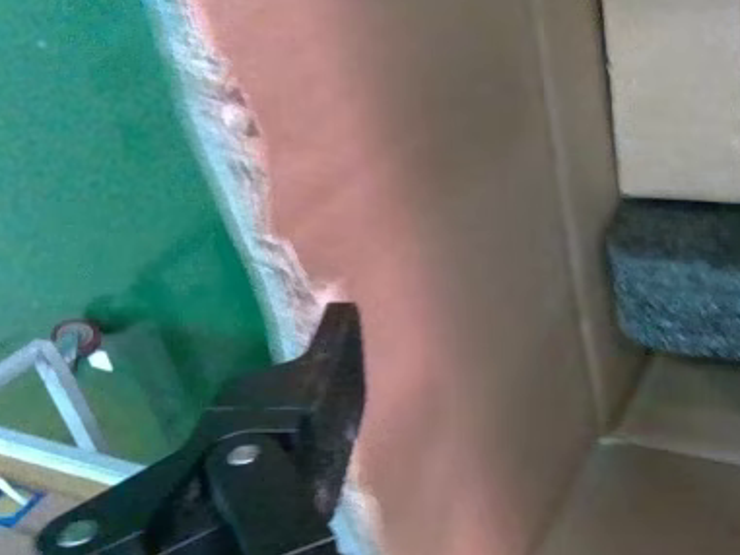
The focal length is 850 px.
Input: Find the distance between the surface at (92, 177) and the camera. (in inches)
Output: It's 51.8 inches away.
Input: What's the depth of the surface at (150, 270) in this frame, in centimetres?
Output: It's about 137.3 centimetres away.
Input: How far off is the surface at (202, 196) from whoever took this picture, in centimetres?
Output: Around 122.1 centimetres.
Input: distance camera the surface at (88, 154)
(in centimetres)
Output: The depth is 129.1 centimetres.
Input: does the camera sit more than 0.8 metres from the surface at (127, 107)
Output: Yes.
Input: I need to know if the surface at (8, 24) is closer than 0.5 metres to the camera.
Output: No.
